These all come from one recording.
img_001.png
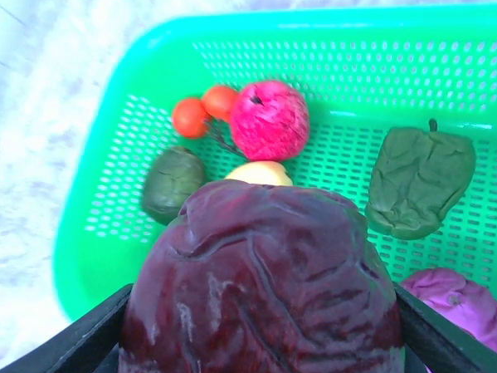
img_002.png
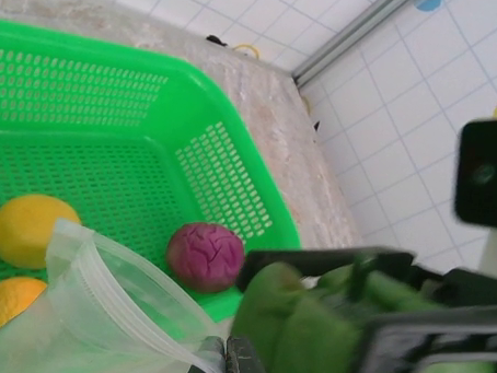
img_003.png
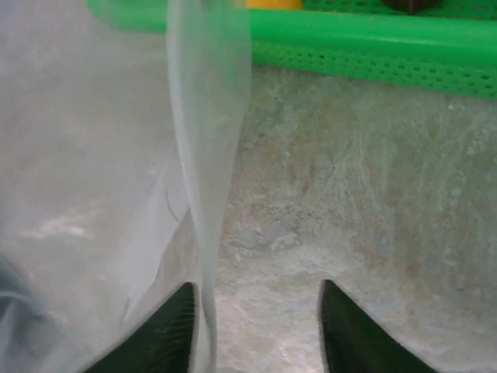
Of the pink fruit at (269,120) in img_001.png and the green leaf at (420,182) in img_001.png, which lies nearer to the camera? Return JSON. {"answer": "green leaf"}
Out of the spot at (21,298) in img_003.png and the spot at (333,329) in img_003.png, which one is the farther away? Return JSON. {"answer": "spot at (21,298) in img_003.png"}
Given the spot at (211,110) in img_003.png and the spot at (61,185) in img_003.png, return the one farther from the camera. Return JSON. {"answer": "spot at (61,185) in img_003.png"}
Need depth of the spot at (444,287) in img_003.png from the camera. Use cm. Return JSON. {"answer_cm": 16.6}
